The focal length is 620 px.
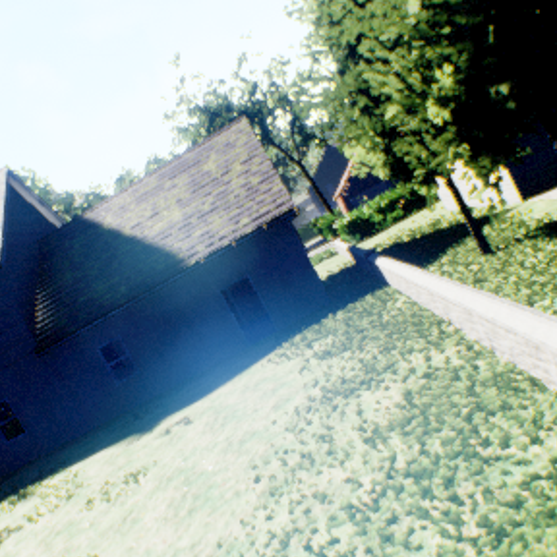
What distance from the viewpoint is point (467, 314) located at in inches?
369

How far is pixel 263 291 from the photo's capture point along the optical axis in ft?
70.0

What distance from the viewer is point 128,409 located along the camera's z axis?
2180 cm

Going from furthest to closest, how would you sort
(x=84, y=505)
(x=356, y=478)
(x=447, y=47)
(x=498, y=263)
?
(x=498, y=263) → (x=84, y=505) → (x=447, y=47) → (x=356, y=478)

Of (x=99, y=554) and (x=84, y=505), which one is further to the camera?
(x=84, y=505)

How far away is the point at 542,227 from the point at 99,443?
1337cm

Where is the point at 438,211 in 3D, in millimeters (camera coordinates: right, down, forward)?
(7880, -3287, 32767)

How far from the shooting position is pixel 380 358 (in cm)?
1164

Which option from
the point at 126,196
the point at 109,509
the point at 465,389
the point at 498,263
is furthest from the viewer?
the point at 126,196

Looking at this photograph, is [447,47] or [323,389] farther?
[323,389]

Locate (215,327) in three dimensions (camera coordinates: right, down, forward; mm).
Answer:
(-2300, 1775, 21491)

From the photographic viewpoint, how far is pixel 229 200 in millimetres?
22582

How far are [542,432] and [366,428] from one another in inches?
105

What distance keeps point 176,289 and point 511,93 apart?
1513cm

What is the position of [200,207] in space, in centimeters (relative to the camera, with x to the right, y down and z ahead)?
(-303, -258, 2301)

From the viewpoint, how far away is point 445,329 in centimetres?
1091

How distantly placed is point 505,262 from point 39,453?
17.5 metres

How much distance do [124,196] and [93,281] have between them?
473cm

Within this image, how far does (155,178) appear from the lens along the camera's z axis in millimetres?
25706

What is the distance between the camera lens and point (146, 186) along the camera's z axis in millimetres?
25630

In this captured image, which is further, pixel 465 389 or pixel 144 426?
pixel 144 426

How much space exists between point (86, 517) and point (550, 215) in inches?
516

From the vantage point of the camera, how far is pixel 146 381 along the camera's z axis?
71.2 feet
